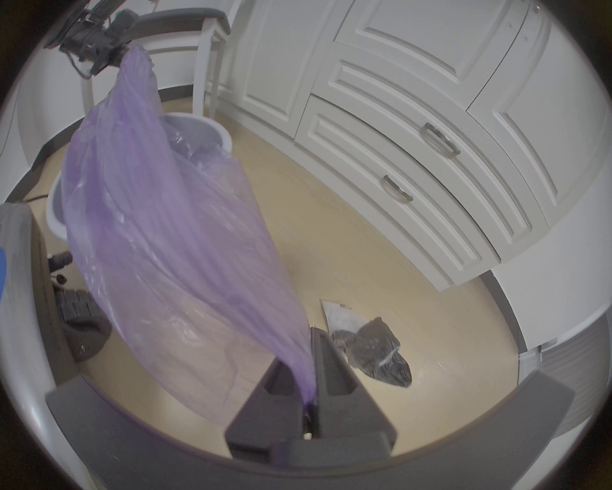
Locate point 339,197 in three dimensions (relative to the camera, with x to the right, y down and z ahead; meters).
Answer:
(0.123, -0.176, 0.586)

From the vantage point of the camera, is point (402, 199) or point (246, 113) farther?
point (246, 113)

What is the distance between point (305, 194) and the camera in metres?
0.532

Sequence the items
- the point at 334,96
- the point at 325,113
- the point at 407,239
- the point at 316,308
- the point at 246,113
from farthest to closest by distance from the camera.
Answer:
the point at 246,113, the point at 407,239, the point at 325,113, the point at 334,96, the point at 316,308

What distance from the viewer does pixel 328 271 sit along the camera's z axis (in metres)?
0.402

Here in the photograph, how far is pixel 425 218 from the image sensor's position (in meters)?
0.424

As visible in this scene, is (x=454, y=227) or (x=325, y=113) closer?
(x=454, y=227)

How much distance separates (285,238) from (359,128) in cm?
38.2

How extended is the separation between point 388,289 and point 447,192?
316mm

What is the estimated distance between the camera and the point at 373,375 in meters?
0.178

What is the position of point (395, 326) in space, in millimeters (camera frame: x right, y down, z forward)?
(243, 217, 385)

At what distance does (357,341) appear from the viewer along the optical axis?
0.221 metres

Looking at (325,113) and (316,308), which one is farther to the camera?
(325,113)

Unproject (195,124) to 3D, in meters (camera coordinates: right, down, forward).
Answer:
(-0.151, -0.166, 0.167)

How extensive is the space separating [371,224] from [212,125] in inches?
21.40

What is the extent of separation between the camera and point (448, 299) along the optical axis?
0.539m

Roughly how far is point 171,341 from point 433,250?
0.701 metres

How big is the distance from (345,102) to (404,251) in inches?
20.38

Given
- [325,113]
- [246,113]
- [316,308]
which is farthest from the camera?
[246,113]

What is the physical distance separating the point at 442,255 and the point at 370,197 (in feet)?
0.999

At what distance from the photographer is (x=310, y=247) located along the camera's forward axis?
1.386ft

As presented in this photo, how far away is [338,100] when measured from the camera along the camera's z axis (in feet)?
1.253

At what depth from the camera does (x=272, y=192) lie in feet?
1.578
